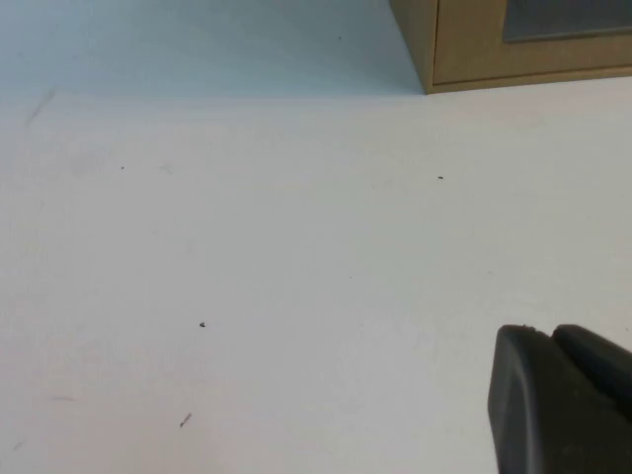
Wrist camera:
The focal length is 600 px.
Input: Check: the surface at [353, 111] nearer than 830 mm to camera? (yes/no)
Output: Yes
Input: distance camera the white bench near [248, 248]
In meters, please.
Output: The camera is 0.312 m from the white bench near [248, 248].
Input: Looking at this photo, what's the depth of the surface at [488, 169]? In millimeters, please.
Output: Close to 352 mm.
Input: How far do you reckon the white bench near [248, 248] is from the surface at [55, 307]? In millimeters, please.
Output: It comes to 97 mm.
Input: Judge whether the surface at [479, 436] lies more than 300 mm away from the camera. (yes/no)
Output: No
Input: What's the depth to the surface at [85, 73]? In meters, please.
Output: Roughly 0.459 m.
